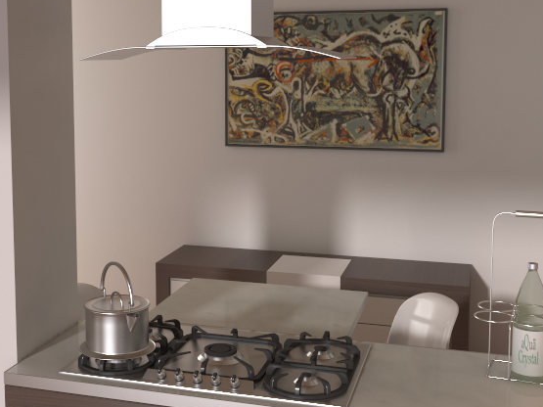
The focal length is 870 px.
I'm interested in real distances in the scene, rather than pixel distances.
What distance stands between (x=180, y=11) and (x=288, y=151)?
2964mm

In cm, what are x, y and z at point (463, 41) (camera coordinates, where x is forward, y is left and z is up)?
(488, -105, 90)

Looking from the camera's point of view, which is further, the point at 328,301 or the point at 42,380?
the point at 328,301

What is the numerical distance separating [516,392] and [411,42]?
9.56ft

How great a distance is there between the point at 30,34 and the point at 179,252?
2.87 m

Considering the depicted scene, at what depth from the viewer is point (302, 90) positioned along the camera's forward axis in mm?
5110

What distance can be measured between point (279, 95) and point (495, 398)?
3.09 meters

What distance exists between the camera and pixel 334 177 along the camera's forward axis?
517cm

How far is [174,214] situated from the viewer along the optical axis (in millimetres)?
5439

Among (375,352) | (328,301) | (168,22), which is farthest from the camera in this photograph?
(328,301)

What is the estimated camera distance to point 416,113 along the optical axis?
4.99 meters

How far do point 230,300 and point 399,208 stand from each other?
1.74m

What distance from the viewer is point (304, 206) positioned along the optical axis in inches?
206

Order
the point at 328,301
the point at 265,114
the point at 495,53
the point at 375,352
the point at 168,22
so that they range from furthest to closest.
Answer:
the point at 265,114, the point at 495,53, the point at 328,301, the point at 375,352, the point at 168,22

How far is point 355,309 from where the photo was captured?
3.58 metres

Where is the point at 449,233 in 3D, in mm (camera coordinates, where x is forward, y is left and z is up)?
(5071, -1001, -164)

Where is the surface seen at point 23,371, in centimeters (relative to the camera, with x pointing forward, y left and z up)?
(241, 69, -47)

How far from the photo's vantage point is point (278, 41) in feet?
7.96

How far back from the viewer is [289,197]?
5249 mm

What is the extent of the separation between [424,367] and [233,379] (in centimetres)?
58

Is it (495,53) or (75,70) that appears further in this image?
(75,70)

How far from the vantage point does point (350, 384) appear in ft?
7.75

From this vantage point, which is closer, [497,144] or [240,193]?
[497,144]
